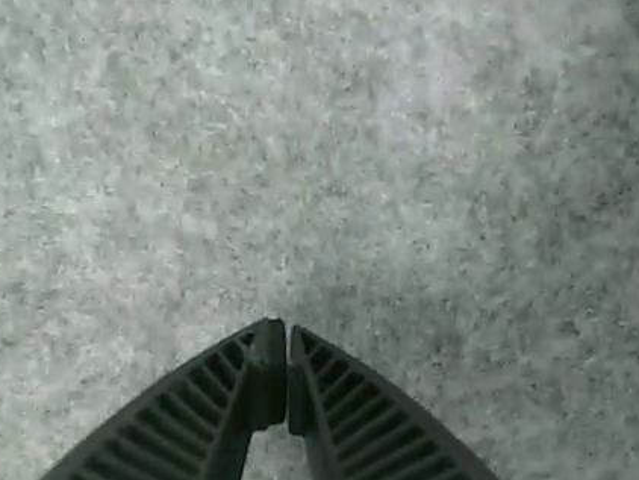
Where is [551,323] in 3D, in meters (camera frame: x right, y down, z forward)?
(0.048, 0.017, 0.140)

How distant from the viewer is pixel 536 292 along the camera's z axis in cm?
14.0

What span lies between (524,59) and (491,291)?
50mm

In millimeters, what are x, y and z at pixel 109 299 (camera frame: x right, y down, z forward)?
(-43, 12, 140)

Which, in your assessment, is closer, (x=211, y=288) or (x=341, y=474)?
(x=341, y=474)

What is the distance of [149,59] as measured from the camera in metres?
0.144

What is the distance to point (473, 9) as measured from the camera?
0.476 ft

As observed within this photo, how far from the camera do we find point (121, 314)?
140 mm

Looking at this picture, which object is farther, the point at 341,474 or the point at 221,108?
the point at 221,108

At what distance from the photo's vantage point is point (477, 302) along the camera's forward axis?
0.460ft

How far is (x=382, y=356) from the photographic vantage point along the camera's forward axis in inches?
5.48

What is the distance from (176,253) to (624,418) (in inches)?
3.82

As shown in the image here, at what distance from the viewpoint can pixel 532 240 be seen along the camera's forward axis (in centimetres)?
14.1

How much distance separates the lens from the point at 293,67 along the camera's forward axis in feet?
0.473

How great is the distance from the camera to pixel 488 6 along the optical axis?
0.476 ft

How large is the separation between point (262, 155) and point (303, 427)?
5.7 cm

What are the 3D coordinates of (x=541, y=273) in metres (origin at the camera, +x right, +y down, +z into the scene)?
(0.046, 0.007, 0.141)

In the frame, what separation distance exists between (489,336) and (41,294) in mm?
92

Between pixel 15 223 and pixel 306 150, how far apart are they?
2.42 inches

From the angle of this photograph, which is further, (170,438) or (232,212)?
(232,212)

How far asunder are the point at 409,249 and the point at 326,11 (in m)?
0.054
